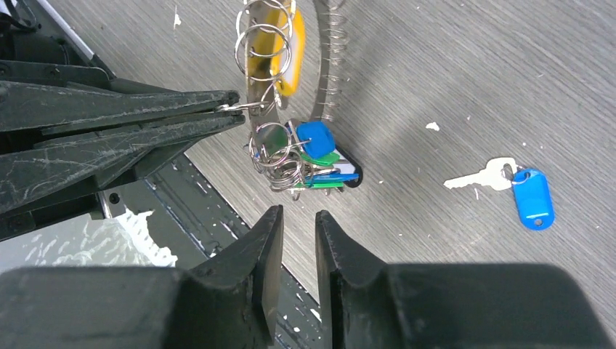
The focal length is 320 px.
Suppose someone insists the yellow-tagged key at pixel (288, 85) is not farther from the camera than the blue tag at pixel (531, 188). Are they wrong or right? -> right
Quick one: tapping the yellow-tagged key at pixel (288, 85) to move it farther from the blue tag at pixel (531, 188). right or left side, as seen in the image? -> right
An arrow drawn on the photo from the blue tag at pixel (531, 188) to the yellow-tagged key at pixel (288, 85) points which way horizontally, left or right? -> left
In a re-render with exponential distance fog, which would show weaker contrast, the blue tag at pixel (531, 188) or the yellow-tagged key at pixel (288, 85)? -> the blue tag
